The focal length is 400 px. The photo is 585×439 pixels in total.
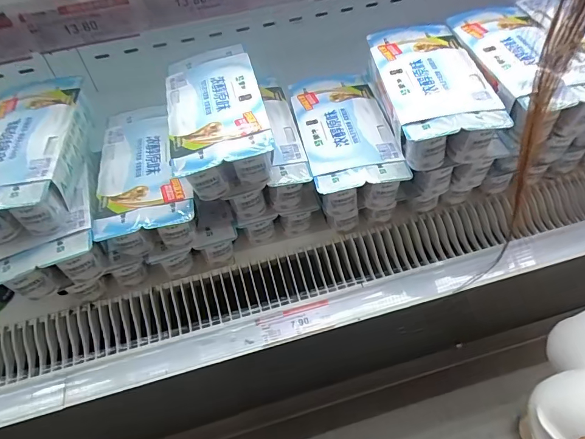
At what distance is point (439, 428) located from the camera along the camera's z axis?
847 millimetres

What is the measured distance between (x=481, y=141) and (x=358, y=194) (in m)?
0.16

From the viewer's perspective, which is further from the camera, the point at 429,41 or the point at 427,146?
the point at 429,41

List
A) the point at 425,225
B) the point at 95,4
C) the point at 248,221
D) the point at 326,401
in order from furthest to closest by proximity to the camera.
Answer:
the point at 326,401
the point at 425,225
the point at 248,221
the point at 95,4

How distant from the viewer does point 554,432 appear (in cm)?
46.3

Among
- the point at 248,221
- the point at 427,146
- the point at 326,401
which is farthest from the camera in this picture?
the point at 326,401

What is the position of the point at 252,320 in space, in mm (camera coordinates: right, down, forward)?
(-55, 138, 552)

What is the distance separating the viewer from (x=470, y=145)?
1.612 ft

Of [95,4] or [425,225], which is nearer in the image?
[95,4]

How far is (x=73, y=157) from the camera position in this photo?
1.717 ft

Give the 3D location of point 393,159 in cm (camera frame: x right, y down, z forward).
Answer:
(13.6, -8.0, 53.9)

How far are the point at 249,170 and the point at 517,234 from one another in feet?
1.47

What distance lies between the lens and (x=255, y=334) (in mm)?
537

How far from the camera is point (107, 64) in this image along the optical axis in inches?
32.82

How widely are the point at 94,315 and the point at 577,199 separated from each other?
76.1cm

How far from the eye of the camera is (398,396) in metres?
0.90

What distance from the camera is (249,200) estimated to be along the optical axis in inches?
21.12

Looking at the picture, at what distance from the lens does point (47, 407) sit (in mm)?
494

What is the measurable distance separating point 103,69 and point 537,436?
0.97 metres

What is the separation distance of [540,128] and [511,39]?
15.0 centimetres

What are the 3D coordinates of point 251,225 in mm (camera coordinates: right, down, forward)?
(-58, 9, 565)

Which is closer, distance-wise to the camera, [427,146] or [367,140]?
[427,146]

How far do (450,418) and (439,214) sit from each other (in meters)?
0.50
